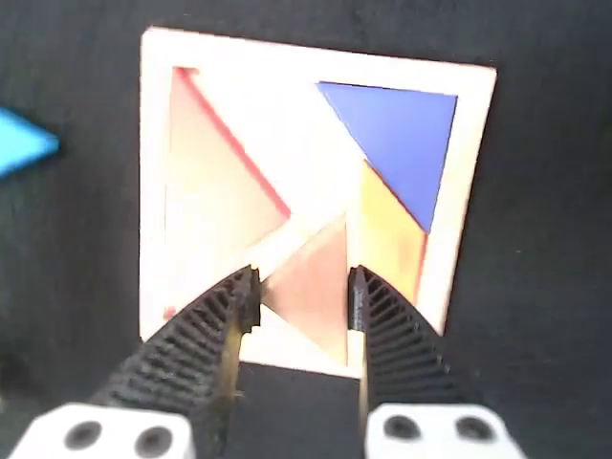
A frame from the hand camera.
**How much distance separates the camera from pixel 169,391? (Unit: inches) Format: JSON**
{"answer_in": 3.3}

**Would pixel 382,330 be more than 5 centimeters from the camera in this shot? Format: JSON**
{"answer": true}

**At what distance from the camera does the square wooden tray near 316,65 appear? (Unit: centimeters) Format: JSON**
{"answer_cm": 14.8}

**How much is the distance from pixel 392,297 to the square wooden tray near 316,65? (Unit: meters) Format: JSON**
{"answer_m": 0.083}

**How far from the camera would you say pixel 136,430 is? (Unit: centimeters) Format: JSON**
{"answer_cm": 7.3}

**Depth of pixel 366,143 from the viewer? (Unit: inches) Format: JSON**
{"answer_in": 6.0}

